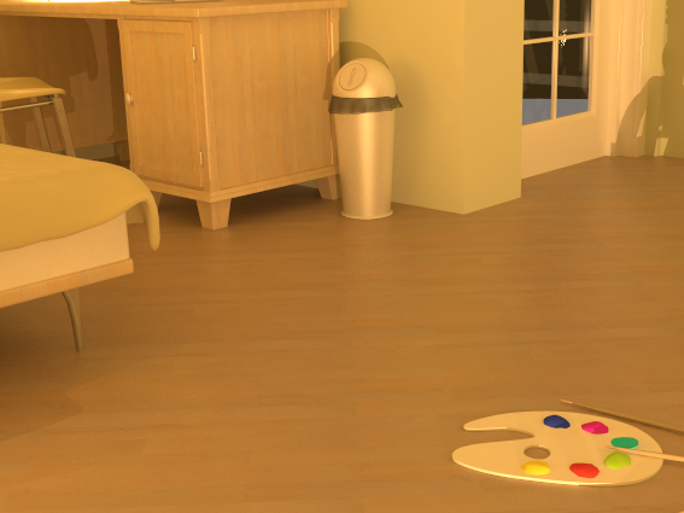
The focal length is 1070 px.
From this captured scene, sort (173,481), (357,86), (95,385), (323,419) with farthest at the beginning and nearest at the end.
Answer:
(357,86) → (95,385) → (323,419) → (173,481)

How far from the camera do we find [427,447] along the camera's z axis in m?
1.95

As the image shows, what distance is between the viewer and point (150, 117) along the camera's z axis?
369 cm

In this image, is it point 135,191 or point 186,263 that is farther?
point 186,263

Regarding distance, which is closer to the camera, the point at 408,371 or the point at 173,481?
the point at 173,481

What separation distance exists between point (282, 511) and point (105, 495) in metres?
0.31

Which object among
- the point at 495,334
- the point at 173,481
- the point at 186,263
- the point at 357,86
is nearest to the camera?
the point at 173,481

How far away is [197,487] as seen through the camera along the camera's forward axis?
183cm

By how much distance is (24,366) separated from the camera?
2.41 meters

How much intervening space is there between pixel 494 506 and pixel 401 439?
29 centimetres

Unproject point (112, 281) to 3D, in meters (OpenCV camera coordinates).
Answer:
(-0.64, 0.07, 3.03)

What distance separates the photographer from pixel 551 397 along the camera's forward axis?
7.04 feet

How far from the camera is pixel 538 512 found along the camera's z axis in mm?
1707

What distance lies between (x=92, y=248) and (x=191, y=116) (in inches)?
47.1

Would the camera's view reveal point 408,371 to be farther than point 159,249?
No

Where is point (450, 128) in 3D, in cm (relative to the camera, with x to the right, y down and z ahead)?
(37, -44, 365)

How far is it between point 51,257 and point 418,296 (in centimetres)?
96

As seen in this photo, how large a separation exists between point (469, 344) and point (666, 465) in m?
0.69

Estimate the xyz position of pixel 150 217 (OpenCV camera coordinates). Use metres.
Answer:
(-0.42, -0.09, 2.39)

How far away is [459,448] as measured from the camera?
193 cm

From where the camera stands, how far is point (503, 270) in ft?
9.91

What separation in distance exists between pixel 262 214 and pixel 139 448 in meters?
1.87

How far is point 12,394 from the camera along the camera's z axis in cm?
226
